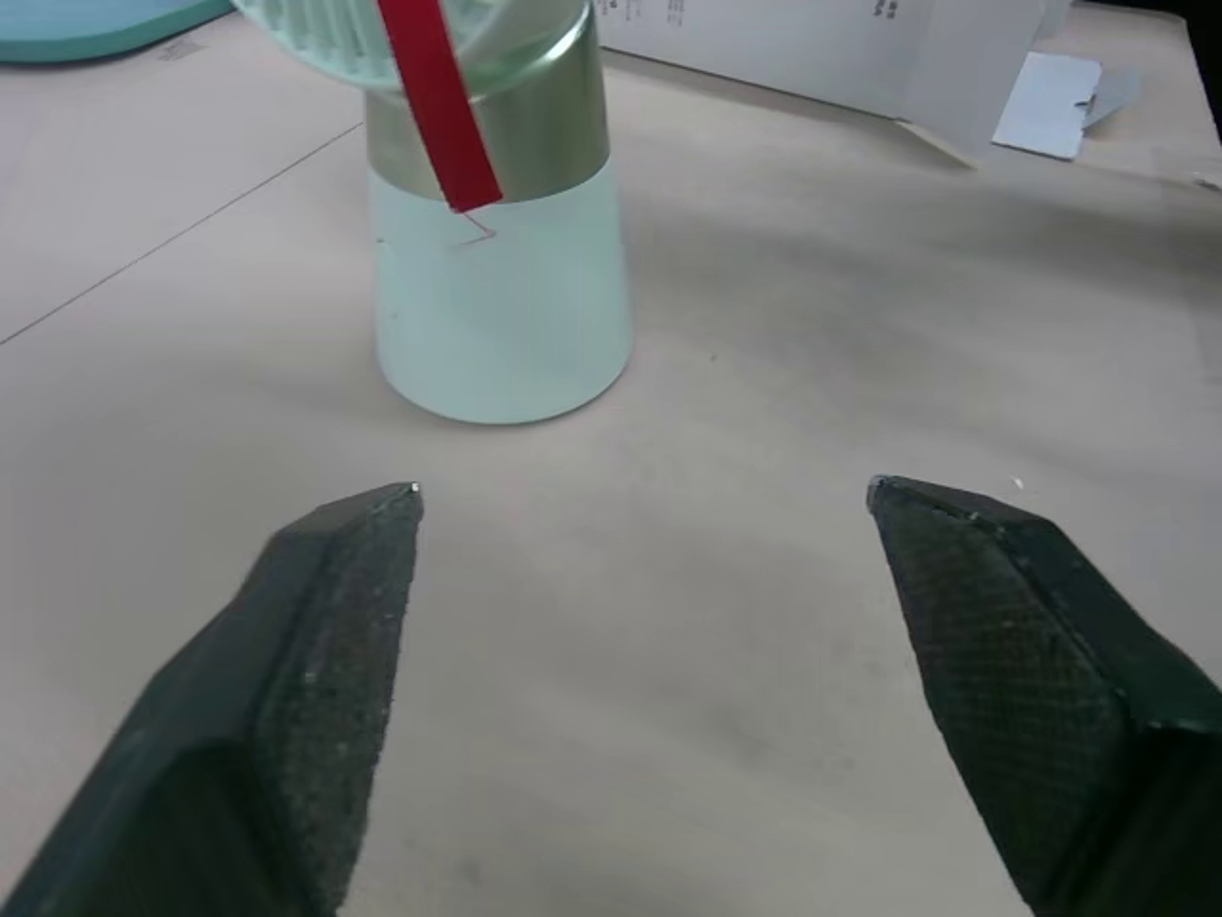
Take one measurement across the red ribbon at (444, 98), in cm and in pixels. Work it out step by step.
Actual size ≈ 1.0 cm
Edge pixels: (412, 109), (466, 92)
Size in pixels = √((466 − 412)² + (109 − 92)²) = 57 px
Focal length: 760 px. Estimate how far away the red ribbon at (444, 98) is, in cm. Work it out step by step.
Distance = focal length × actual size / size in pixels = 760 × 1.0 / 57 = 13.3 cm
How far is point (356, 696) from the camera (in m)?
0.07
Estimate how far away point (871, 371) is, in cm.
23.7
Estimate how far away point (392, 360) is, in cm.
21.6
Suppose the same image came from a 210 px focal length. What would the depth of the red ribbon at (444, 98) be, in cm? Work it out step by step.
Distance = focal length × actual size / size in pixels = 210 × 1.0 / 57 = 3.7 cm
